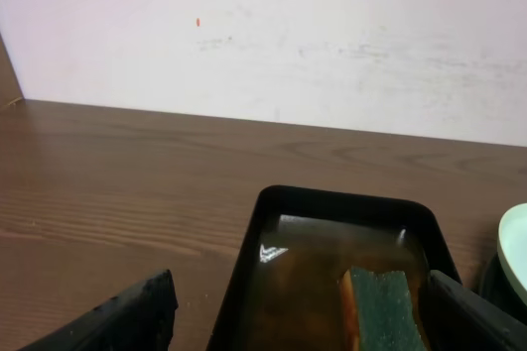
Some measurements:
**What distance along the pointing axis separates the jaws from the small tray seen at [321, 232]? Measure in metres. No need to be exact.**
0.22 m

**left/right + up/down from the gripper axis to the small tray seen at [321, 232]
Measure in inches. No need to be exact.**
right: 1 in, then down: 6 in

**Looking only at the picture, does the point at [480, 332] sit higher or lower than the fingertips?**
lower

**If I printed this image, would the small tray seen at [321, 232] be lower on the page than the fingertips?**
no

